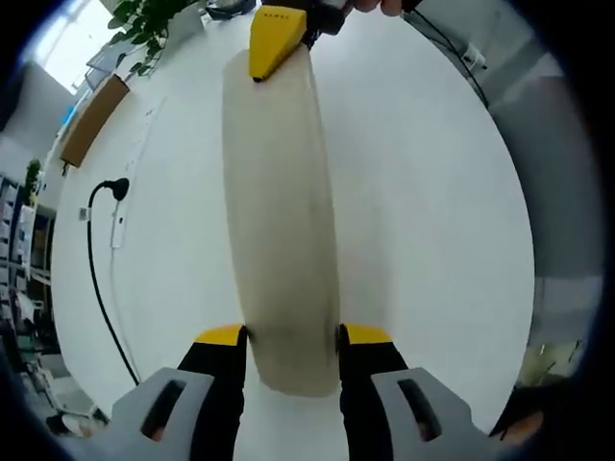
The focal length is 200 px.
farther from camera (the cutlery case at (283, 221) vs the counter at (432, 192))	the counter
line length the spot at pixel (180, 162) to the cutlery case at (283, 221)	8.0 inches
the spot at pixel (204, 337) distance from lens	3.4 inches
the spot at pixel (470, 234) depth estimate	6.1 inches
